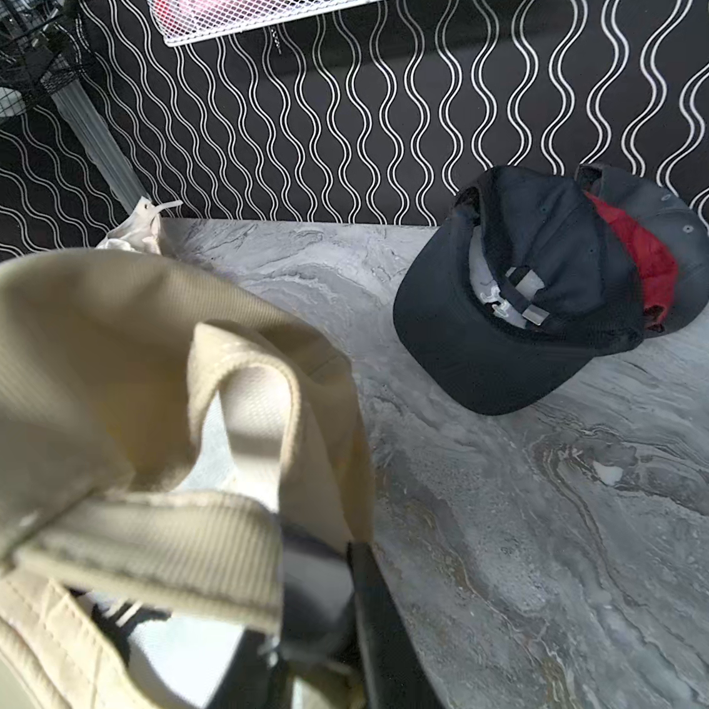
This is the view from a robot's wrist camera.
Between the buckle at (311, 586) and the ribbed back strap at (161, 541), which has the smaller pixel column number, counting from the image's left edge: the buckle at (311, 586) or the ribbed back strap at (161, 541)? the ribbed back strap
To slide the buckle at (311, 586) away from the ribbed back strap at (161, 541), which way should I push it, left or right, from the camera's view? right
